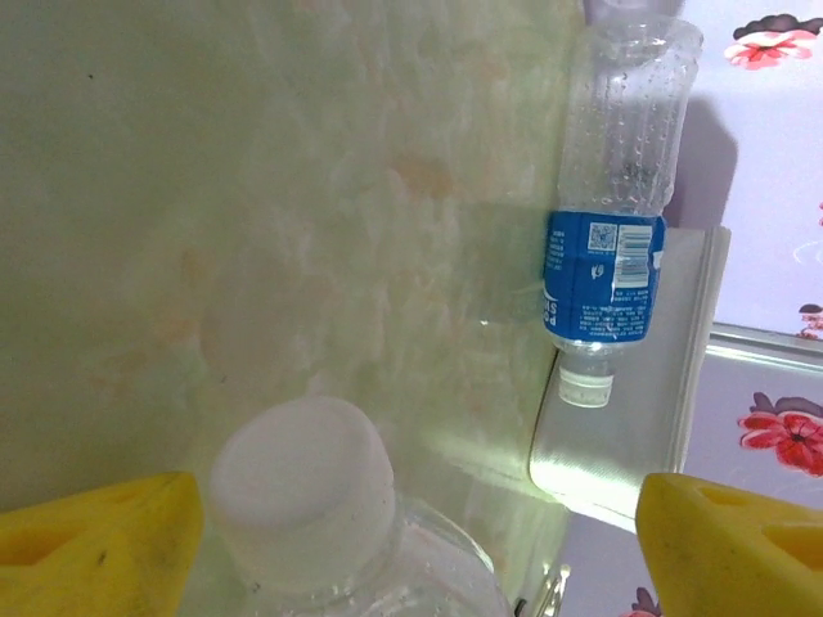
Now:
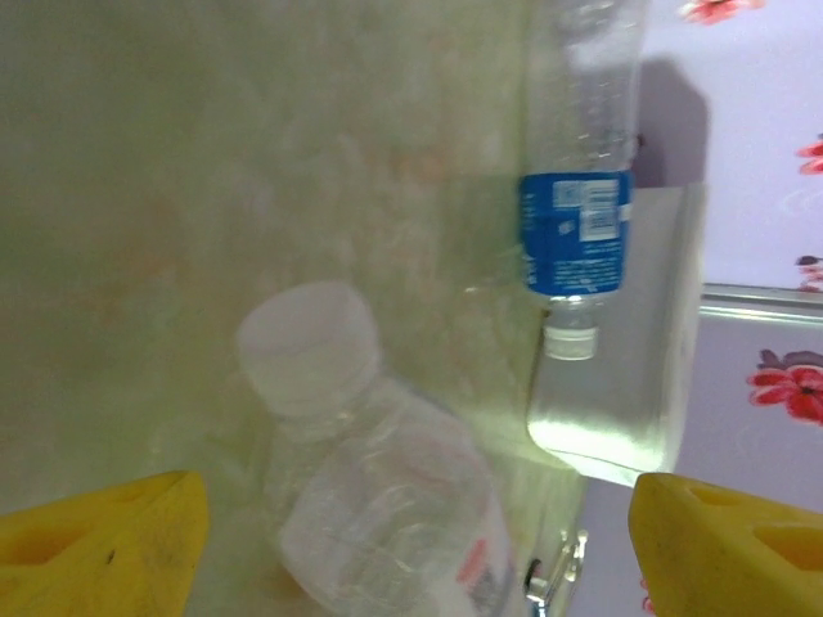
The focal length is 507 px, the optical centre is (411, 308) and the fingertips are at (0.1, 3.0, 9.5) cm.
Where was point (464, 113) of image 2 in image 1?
[508, 142]
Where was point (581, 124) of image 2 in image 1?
[622, 164]
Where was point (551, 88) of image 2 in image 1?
[595, 123]
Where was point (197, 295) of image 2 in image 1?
[225, 357]
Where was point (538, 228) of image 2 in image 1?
[566, 268]
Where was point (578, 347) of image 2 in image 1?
[593, 394]
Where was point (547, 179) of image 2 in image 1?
[581, 218]
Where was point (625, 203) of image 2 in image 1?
[658, 250]
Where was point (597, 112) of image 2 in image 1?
[639, 154]
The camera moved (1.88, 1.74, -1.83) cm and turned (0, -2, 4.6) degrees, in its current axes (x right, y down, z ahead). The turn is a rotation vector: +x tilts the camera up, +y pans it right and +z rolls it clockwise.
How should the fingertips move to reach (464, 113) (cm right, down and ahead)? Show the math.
In image 1: (508, 142)
Lens distortion: small
Corrected for the turn = (508, 142) rotated by (0, 2, -4.6) degrees = (513, 133)
Parallax in x = 513 − 464 = 49 px
Pixels from centre = 513 − 411 = 102 px
Depth = (focal length × move right − pixels from centre × move ahead) / parallax = (507 × 1.88 − 102 × (-1.83)) / 49 = (953.16 − (-186.66)) / 49 = 1139.82 / 49 = 23.3 cm
Right of the camera = (x − centre x) × depth / focal length = (464 − 411) × 23.3 / 507 = 2.4 cm
Down from the camera = (y − centre y) × depth / focal length = (113 − 308) × 23.3 / 507 = -9.0 cm
Offset = (right, down, depth) − fingertips = (2.4, -9.0, 23.3) − (0.1, 3.0, 9.5) = (2.3, -12.0, 13.8) cm
Would the fingertips close on that exact spot? no
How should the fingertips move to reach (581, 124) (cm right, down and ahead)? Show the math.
In image 1: (622, 164)
Lens distortion: small
Corrected for the turn = (622, 164) rotated by (0, 2, -4.6) degrees = (631, 144)
Parallax in x = 631 − 581 = 50 px
Pixels from centre = 631 − 411 = 220 px
Depth = (focal length × move right − pixels from centre × move ahead) / parallax = (507 × 1.88 − 220 × (-1.83)) / 50 = (953.16 − (-402.6)) / 50 = 1355.76 / 50 = 27.1 cm
Right of the camera ≈ 9.2 cm
Down from the camera ≈ -10.0 cm
Offset = (right, down, depth) − fingertips = (9.2, -10.0, 27.1) − (0.1, 3.0, 9.5) = (9.1, -13.0, 17.6) cm
Would the fingertips close on that exact spot? no
